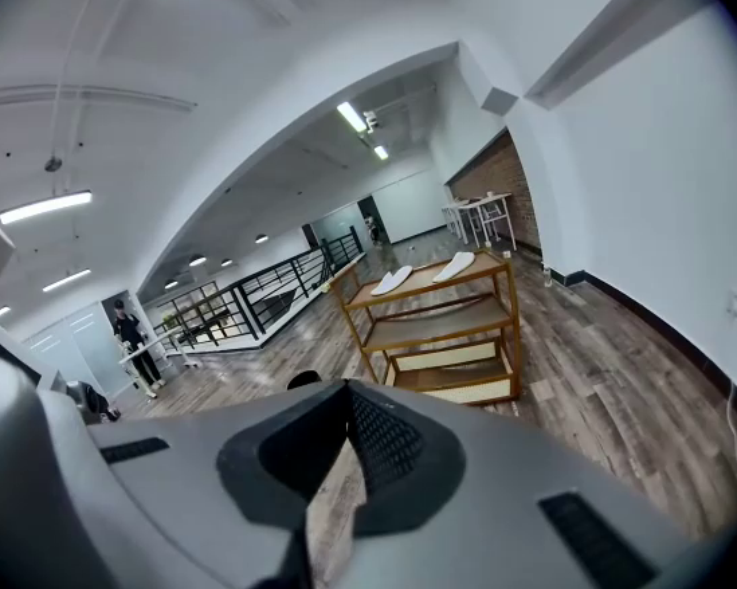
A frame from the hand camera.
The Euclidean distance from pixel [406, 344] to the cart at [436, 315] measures 0.24 metres.
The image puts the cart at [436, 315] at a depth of 0.96 metres.
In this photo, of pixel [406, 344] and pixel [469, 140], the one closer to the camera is pixel [406, 344].
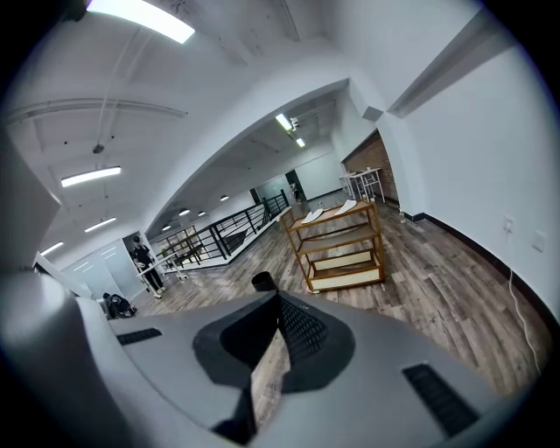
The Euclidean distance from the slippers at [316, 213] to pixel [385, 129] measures 1.62 metres.
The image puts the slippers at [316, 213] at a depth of 1.12 metres.
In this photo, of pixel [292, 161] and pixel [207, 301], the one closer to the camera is pixel [207, 301].
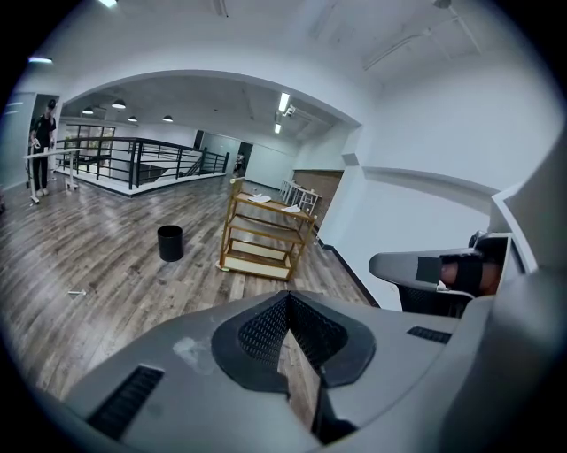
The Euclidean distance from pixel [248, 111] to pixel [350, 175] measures 5.54 metres.
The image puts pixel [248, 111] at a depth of 4.60 metres.
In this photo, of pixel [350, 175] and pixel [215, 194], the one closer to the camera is pixel [350, 175].
